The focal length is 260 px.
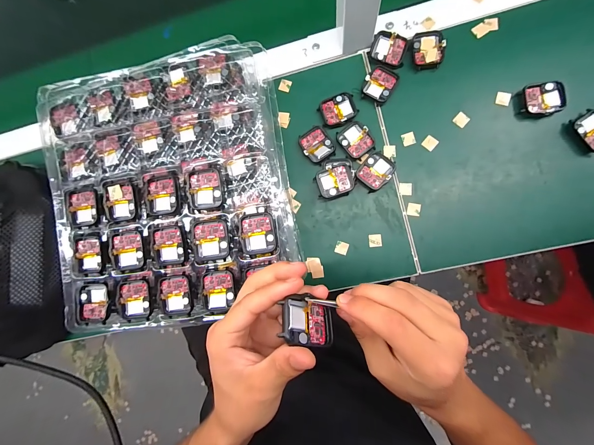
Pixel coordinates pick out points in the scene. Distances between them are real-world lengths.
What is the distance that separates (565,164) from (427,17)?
248 mm

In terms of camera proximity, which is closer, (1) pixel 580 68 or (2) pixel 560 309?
(1) pixel 580 68

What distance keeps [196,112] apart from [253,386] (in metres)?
0.282

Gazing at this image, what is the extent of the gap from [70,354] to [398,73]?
1.558 meters

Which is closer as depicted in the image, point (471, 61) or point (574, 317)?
point (471, 61)

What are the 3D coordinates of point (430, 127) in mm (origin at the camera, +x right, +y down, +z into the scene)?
(169, -120, 334)

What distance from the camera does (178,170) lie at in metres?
0.297

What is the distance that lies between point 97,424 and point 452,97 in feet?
5.473

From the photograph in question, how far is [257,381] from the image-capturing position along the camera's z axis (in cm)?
19.3

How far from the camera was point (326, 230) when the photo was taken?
13.66 inches

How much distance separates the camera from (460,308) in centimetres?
100.4

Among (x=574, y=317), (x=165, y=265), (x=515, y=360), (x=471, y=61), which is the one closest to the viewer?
(x=165, y=265)

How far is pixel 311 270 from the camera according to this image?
1.126ft

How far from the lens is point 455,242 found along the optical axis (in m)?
0.321

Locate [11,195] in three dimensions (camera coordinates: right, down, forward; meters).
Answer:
(-0.380, -0.036, 0.351)

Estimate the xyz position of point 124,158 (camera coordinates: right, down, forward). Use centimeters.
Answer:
(-20.2, -7.5, 30.8)

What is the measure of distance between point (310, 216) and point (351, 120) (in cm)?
13.5

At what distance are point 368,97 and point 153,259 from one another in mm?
330

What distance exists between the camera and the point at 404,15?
34.4 cm

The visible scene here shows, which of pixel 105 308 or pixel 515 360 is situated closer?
pixel 105 308

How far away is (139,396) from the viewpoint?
1.132 metres

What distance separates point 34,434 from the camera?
1.182m

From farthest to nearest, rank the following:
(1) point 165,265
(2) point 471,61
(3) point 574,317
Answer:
(3) point 574,317
(2) point 471,61
(1) point 165,265
